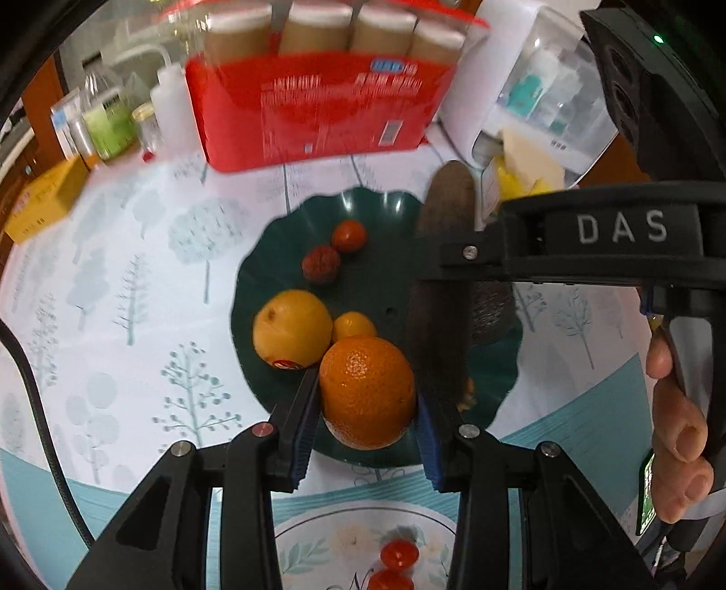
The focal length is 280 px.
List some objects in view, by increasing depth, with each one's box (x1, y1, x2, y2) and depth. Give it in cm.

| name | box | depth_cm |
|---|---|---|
| yellow round fruit | [252, 290, 333, 369] | 16.4 |
| yellow round fruit | [332, 311, 377, 343] | 18.7 |
| red cherry tomato | [331, 220, 368, 254] | 22.7 |
| dark green plate | [231, 187, 522, 468] | 23.5 |

